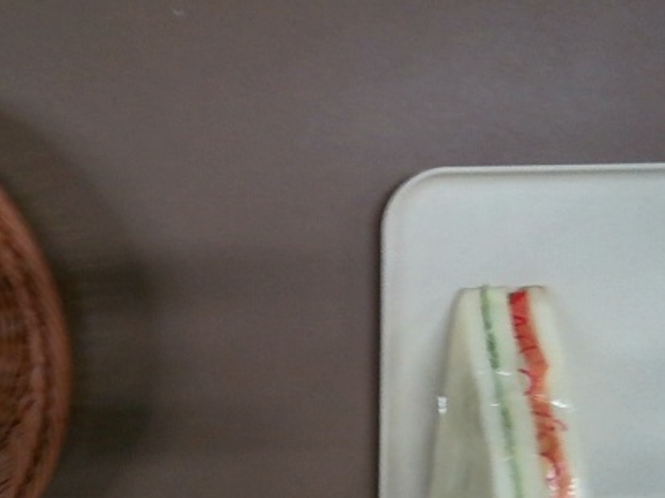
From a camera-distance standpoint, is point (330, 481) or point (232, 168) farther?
point (330, 481)

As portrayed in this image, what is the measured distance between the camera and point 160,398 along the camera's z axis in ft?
1.220

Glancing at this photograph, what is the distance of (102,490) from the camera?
1.232 ft

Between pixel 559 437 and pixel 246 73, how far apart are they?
0.252 m

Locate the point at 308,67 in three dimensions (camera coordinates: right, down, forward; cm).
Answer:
(-1.4, -10.0, 35.7)

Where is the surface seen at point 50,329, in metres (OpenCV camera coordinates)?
(-0.144, 0.041, 0.308)

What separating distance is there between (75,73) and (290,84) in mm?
121

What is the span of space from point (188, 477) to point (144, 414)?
49mm

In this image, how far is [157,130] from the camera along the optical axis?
0.355 m

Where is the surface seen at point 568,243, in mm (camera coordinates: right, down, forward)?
(134, -2, 374)

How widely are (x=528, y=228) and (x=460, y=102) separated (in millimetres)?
81

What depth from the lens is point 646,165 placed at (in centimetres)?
36.8

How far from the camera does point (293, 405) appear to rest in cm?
37.7

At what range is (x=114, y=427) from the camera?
372mm

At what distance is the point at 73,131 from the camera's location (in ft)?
1.153

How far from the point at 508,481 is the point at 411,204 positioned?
0.512 ft

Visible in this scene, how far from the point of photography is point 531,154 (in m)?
0.369

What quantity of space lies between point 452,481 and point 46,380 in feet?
0.749

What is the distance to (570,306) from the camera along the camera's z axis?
0.378m

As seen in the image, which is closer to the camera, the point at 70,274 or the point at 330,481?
the point at 70,274
